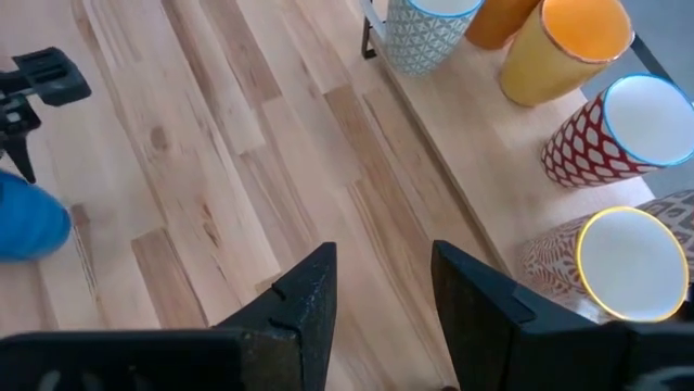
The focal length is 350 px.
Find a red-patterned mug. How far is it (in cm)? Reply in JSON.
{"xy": [625, 137], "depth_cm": 28.1}
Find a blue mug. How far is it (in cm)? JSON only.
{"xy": [35, 217], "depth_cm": 30.8}
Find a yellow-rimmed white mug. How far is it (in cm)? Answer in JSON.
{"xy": [603, 265], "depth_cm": 25.0}
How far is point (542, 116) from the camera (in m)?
0.400
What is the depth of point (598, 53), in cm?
33.3
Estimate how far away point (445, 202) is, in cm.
41.4
